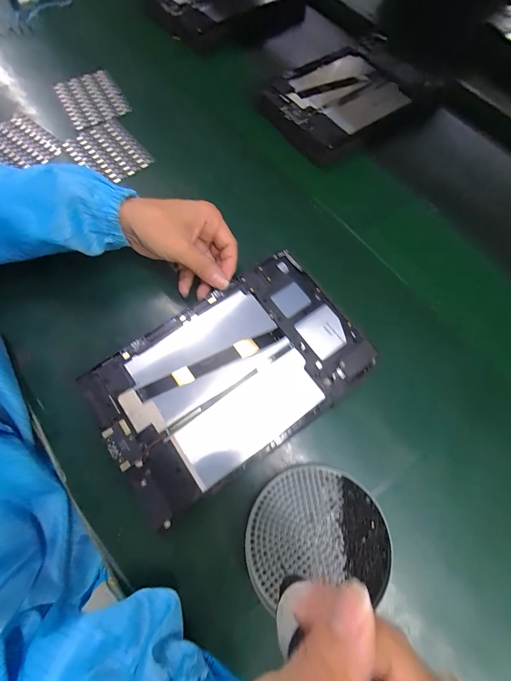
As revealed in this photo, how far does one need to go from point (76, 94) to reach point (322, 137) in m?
0.350

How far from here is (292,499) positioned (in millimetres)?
258

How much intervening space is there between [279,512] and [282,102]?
0.480m

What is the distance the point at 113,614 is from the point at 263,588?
0.355ft

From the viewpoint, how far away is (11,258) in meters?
0.291

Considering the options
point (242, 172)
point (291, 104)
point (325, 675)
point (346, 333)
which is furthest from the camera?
point (242, 172)

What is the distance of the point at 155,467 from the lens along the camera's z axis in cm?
24.6

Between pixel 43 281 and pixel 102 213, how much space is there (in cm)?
13.7

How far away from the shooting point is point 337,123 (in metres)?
0.386

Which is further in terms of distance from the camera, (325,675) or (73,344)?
(73,344)

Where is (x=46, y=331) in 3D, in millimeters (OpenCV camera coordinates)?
(-244, -11, 351)

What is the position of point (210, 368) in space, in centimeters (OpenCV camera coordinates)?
(-4.2, 2.6, 27.6)

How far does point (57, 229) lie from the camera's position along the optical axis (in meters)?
0.255

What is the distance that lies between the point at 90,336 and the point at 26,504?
18.0 centimetres

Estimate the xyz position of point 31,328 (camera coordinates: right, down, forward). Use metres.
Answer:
(-0.258, -0.013, 0.346)

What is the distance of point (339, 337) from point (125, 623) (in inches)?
10.72

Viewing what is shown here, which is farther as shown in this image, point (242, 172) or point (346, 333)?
point (242, 172)

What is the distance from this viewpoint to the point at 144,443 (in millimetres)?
252

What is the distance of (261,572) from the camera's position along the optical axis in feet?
0.788

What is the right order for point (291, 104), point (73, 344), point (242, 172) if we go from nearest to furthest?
point (73, 344) → point (291, 104) → point (242, 172)

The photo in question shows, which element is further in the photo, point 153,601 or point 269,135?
point 269,135

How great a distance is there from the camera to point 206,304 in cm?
29.6

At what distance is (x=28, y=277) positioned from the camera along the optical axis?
0.334 meters
